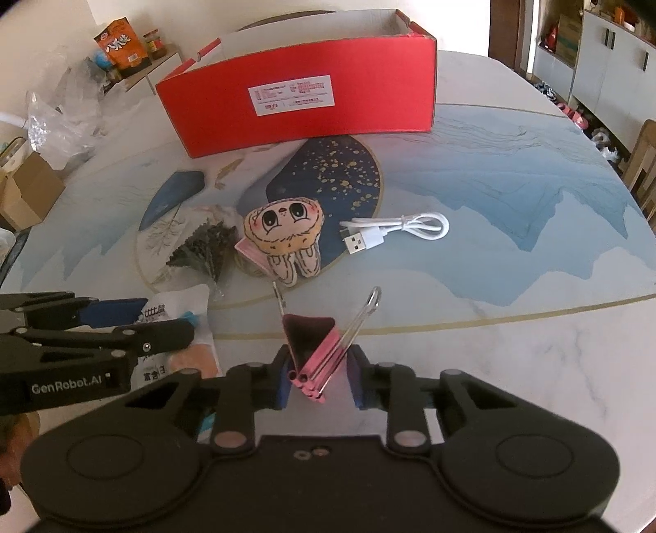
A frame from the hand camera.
How much distance lies between the spot at pixel (231, 260) and the spot at pixel (167, 47), point to point? Report lengths in inches. Format: JSON

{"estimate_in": 51.4}

how far is it the spot at pixel (96, 199) to the spot at pixel (208, 234)
Report lengths in inches. Format: JSON

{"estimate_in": 10.9}

What's the camera depth reading for the spot at pixel (174, 397)? Report lengths in inches. Format: JSON

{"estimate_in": 2.8}

Determine whether the spot at pixel (271, 188) is positioned at a distance of less than 20 inches from the camera. Format: JSON

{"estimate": true}

Compute the depth difference, the spot at pixel (462, 41) minus the spot at pixel (96, 199). Report lengths in inches. Format: JSON

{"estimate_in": 20.6}

